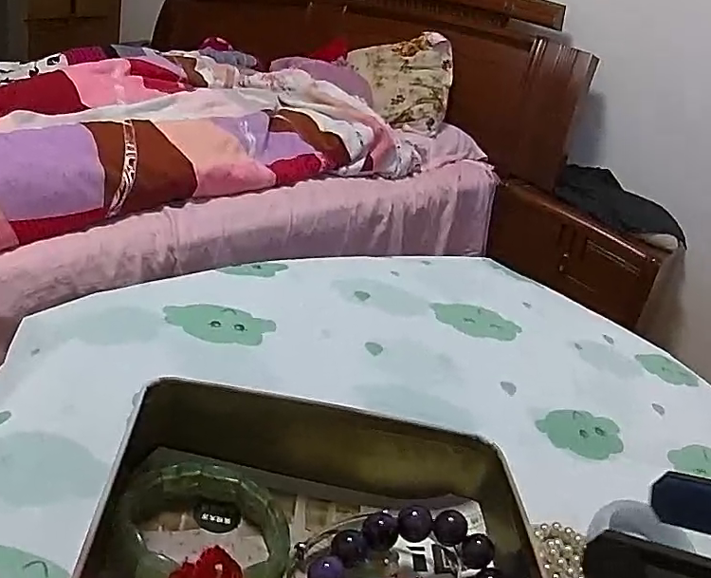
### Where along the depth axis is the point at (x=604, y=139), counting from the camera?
71.5 in

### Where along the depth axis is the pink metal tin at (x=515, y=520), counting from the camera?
8.0 in

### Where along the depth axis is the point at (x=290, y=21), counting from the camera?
86.6 in

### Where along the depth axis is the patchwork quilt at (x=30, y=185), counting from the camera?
28.9 in

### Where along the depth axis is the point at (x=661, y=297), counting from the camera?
68.4 in

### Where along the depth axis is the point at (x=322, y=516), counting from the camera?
9.0 in

